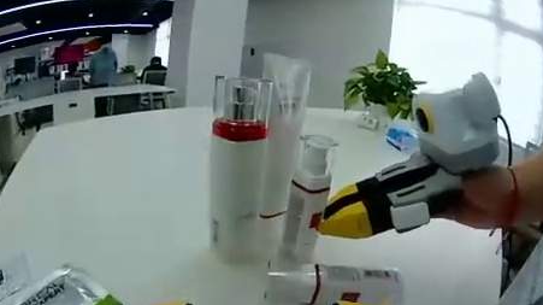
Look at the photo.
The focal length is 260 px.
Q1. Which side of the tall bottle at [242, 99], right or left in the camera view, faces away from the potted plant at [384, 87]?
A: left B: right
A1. A

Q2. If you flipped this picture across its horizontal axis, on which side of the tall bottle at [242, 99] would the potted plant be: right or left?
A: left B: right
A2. B

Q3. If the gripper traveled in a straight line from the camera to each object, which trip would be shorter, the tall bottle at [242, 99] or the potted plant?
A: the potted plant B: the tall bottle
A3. B

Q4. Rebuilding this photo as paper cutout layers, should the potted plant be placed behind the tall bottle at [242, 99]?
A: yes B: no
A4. A

